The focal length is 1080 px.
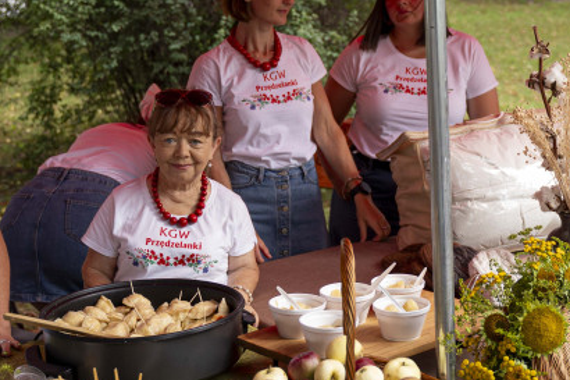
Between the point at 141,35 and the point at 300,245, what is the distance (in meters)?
4.15

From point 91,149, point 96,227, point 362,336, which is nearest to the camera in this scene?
point 362,336

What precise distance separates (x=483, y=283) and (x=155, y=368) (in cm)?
73

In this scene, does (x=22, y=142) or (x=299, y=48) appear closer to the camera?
(x=299, y=48)

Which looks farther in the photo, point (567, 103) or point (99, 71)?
point (99, 71)

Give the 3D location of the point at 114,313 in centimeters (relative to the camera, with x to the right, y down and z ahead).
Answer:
(-36, 27, 237)

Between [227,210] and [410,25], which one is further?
[410,25]

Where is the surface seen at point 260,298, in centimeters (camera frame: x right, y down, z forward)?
(-7, 32, 325)

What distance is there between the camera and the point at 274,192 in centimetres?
418

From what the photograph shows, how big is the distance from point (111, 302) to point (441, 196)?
0.82 metres

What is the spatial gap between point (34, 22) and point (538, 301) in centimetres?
657

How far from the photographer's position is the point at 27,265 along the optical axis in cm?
392

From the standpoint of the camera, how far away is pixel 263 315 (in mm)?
3113

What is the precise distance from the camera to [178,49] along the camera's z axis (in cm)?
802

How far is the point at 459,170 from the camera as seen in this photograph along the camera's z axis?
316 cm

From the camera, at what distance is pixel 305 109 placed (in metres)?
4.20

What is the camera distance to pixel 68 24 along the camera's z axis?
26.1 feet

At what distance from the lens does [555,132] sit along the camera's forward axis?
2.54 meters

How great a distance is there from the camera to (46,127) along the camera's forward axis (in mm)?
8804

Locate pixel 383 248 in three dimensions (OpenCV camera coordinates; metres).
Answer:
(0.34, 0.20, 3.71)

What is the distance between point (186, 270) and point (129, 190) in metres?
0.29

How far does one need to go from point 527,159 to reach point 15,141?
775 cm

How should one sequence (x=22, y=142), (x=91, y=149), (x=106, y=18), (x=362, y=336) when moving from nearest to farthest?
(x=362, y=336) < (x=91, y=149) < (x=106, y=18) < (x=22, y=142)
